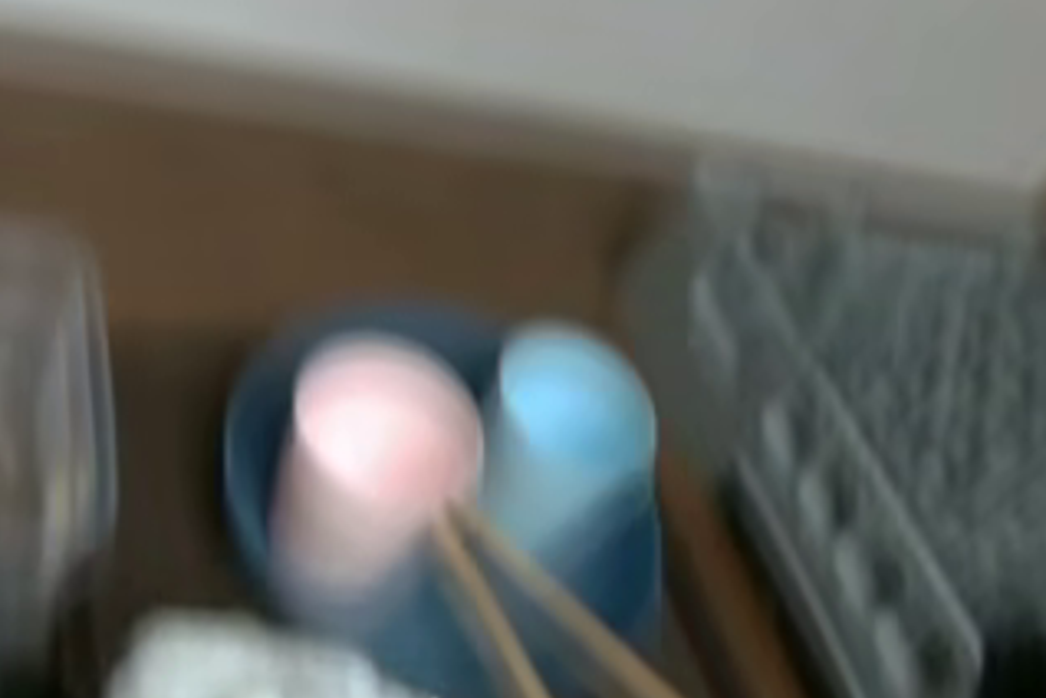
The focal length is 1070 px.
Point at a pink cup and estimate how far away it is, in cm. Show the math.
Position in the image: (386, 442)
Edge pixels: (287, 453), (474, 488)
Apparent size = sqrt((474 - 287)^2 + (488 - 453)^2) = 190 px
True size ≈ 7.4 cm
Distance = focal length * true size / apparent size = 1070 * 7.4 / 190 = 41.7 cm
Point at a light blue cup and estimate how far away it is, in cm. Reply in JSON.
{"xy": [567, 409], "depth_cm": 49.3}
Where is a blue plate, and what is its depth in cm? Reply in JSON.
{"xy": [416, 643], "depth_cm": 45.1}
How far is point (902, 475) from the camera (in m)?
0.62
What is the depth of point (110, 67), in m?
0.65
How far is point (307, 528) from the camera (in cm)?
41.1
